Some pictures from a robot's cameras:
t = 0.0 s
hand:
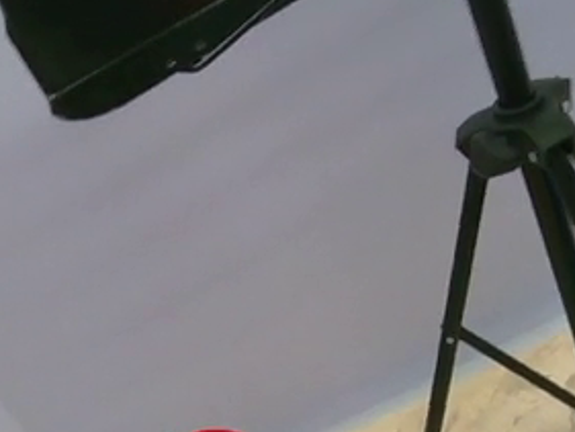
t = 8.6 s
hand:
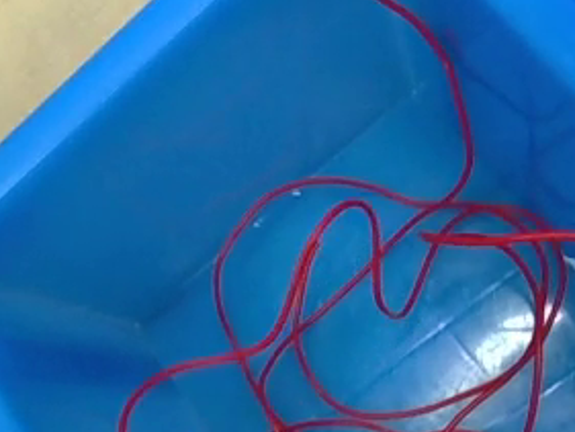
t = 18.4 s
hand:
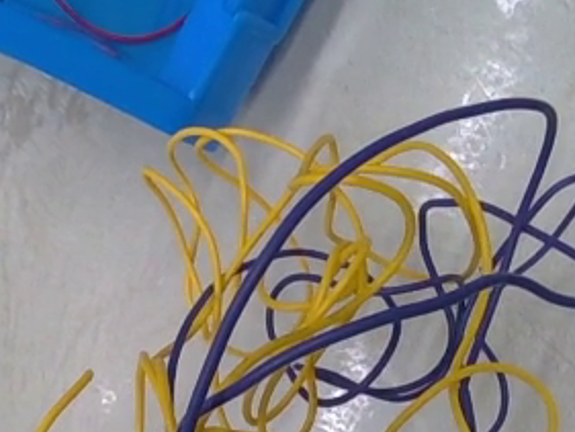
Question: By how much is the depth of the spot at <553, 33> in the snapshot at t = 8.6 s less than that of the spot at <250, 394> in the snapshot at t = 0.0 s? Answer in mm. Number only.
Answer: 581

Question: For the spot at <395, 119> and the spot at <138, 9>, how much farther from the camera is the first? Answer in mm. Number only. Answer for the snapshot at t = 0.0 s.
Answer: 319

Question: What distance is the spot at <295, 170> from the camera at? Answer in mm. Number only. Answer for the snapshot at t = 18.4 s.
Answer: 284

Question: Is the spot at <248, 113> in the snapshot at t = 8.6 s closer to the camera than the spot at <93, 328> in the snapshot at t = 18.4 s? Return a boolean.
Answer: True

